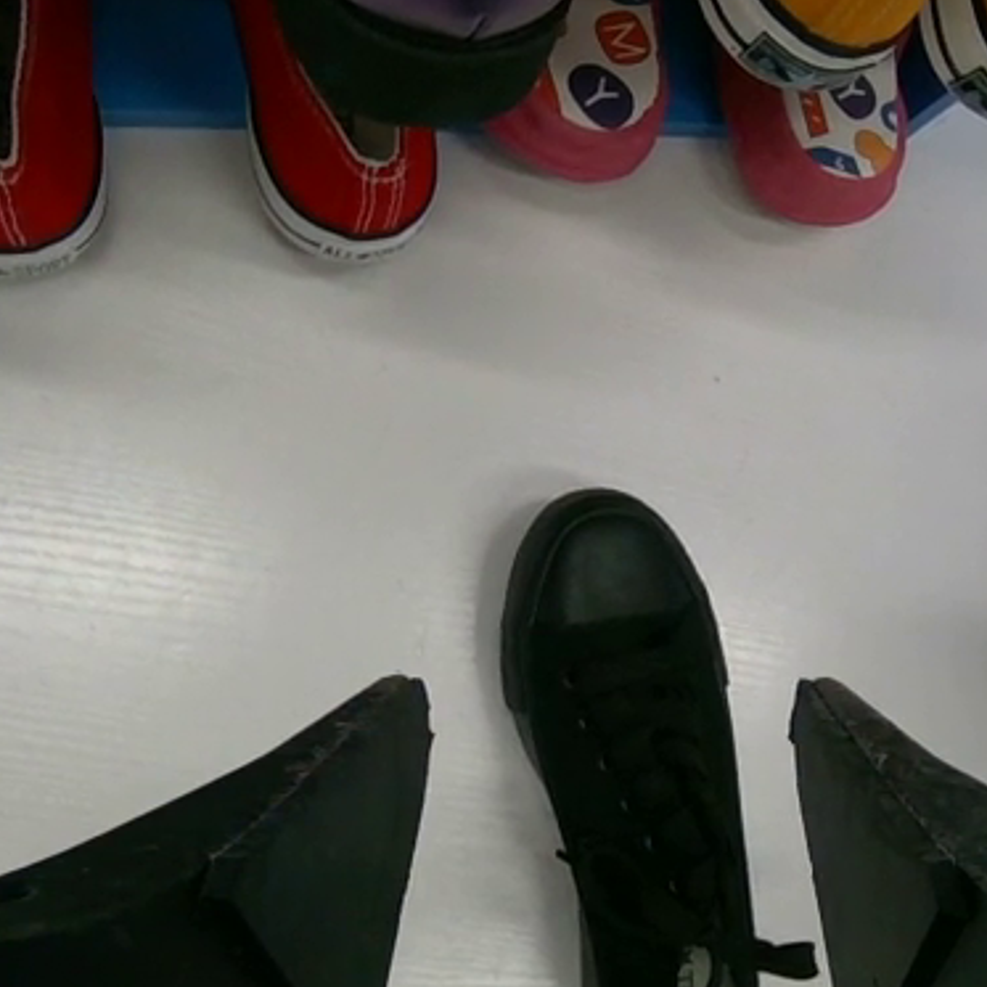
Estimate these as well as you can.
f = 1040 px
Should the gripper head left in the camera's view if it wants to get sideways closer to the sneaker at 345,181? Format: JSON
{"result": "yes"}
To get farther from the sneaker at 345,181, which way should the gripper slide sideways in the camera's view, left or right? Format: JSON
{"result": "right"}
